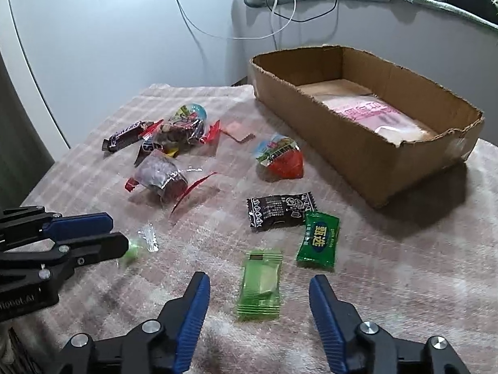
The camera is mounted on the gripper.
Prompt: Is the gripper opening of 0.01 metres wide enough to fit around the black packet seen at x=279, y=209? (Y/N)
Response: N

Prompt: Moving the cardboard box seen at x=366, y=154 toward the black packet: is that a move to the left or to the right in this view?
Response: left

